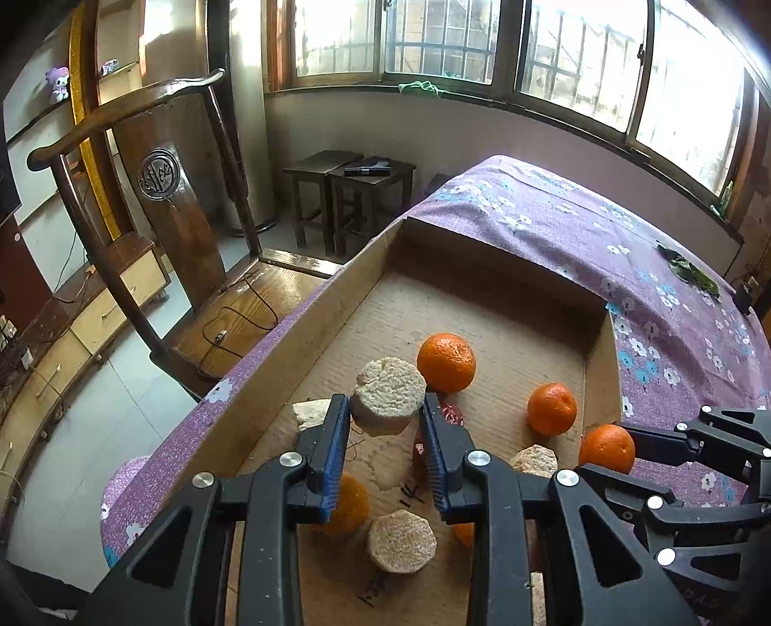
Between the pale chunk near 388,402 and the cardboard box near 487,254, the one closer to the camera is the pale chunk.
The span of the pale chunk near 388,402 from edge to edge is 2.5 centimeters.
